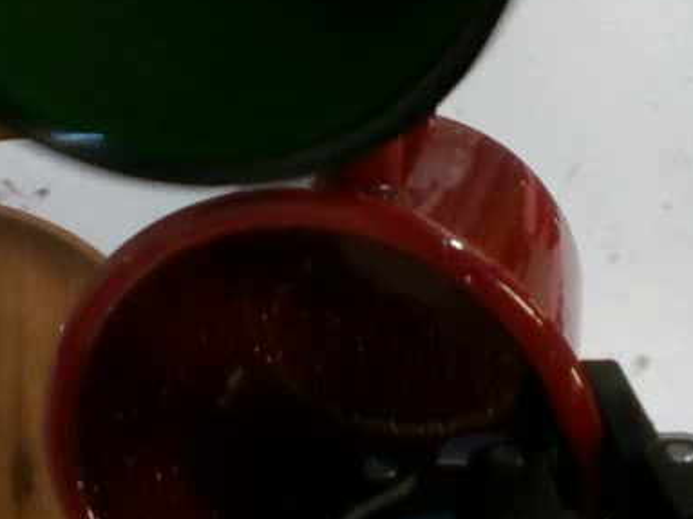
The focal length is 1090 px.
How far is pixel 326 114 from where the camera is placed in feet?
0.52

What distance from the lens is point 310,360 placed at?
232 millimetres

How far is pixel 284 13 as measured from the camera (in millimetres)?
174

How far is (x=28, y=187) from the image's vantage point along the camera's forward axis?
38.8 cm

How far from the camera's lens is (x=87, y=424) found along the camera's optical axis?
0.583ft

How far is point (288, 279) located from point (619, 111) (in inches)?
12.08

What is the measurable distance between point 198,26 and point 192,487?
86 mm

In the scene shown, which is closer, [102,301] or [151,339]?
[102,301]

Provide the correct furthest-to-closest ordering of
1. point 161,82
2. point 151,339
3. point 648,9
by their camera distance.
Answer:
point 648,9
point 151,339
point 161,82

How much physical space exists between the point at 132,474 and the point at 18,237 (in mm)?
183

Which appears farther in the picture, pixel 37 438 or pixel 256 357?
pixel 37 438

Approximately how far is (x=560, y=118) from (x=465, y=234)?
1.118 feet

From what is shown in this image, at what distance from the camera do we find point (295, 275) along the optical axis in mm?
225

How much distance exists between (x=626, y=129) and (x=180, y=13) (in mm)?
344

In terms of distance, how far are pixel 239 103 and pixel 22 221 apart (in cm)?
21.2

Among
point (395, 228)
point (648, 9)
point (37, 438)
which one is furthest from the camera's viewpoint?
point (648, 9)

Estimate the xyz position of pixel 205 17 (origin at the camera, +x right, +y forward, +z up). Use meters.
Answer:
(-0.023, 0.177, 0.039)

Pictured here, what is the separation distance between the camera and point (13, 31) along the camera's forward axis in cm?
16.8

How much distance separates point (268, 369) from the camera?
0.23 meters

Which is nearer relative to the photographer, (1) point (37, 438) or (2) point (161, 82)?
(2) point (161, 82)

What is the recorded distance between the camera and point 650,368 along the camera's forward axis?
40.5 centimetres

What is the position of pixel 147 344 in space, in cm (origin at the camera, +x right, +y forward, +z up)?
(-3.5, 19.7, -1.5)

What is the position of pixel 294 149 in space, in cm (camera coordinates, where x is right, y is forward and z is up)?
(-0.8, 15.8, 1.6)
